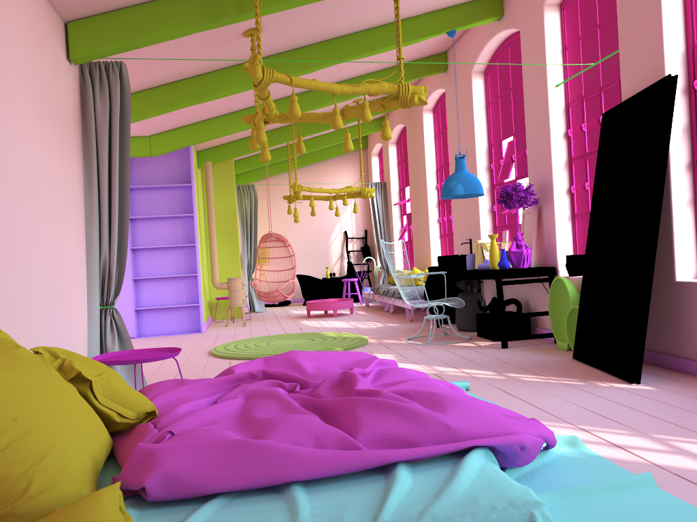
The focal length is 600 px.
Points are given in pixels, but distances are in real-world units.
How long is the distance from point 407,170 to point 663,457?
33.6 ft

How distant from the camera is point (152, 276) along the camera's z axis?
30.6 ft

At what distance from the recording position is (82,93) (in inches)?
194

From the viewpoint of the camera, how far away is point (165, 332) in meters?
9.58

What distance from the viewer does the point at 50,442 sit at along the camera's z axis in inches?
76.4

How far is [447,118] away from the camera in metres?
9.43

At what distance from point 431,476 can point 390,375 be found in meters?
1.07

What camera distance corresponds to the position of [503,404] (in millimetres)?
4006

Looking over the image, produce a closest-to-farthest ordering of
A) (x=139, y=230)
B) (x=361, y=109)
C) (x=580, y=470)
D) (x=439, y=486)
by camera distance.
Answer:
(x=439, y=486) → (x=580, y=470) → (x=361, y=109) → (x=139, y=230)

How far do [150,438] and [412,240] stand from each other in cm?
1049

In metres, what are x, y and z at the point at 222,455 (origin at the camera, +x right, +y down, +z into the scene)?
(-0.43, 0.65, 2.08)

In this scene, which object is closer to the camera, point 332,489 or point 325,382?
point 332,489

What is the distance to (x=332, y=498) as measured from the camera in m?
2.03

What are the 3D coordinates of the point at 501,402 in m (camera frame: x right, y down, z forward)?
(1.02, 0.91, 4.05)

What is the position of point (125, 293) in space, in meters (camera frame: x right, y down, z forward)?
(-3.41, 0.39, 9.23)

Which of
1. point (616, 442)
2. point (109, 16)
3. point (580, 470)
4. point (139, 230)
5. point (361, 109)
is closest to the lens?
point (580, 470)

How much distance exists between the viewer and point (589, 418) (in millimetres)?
3558

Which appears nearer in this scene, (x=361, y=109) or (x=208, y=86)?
(x=361, y=109)

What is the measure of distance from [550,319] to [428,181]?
198 inches

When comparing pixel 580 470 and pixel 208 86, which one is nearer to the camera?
pixel 580 470

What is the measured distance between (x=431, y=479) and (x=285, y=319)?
29.4 ft

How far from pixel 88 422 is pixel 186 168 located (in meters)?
7.87

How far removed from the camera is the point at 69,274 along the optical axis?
14.0ft
